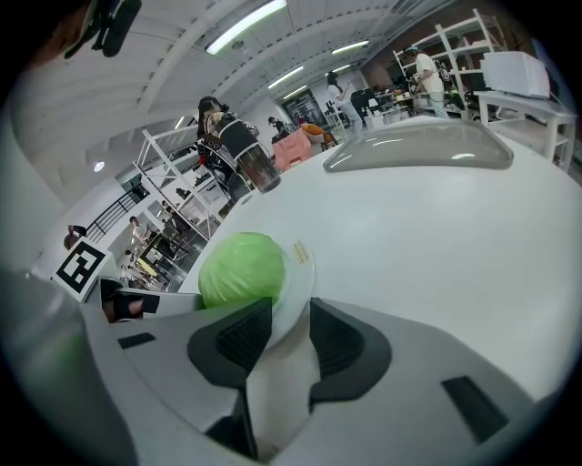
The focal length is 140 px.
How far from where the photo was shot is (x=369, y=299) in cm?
8.8

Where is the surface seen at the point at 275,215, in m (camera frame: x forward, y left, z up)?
(0.273, 0.030, 0.029)

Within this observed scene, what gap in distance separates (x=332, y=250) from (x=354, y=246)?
2.3 centimetres

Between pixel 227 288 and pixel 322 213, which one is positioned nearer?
pixel 227 288

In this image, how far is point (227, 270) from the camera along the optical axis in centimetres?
10.6

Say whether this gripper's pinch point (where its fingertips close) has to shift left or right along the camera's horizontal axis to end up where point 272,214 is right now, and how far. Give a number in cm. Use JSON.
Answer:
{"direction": "left", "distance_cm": 3.0}

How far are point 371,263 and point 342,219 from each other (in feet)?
0.232

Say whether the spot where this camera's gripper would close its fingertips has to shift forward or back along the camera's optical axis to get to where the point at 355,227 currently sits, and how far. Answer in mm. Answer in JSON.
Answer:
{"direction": "forward", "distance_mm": 38}

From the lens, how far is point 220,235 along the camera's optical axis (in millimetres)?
386

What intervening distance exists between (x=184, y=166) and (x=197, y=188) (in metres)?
0.550

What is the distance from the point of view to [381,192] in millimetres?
158

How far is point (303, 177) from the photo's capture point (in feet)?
1.128

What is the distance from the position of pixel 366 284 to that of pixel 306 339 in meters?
0.064

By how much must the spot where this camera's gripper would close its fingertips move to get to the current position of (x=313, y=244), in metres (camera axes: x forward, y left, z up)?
(0.054, -0.035, 0.036)

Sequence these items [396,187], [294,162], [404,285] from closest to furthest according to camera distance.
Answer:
[404,285] < [396,187] < [294,162]

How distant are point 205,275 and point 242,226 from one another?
0.228 meters

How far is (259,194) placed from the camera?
45.4cm

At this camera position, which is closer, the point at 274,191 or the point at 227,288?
the point at 227,288

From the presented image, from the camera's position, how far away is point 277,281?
0.116 metres

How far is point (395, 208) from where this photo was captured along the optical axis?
5.10 inches

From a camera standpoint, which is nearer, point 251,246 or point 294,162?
point 251,246

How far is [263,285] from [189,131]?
8.511ft

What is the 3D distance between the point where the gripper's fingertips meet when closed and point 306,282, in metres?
0.029

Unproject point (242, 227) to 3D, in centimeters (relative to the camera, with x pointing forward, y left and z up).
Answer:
(32.7, 11.7, 0.7)

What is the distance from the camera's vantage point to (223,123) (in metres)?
0.295

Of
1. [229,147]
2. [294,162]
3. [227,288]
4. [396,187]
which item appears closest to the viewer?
[227,288]

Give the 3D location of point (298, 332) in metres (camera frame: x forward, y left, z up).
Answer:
(0.096, -0.007, -0.084)
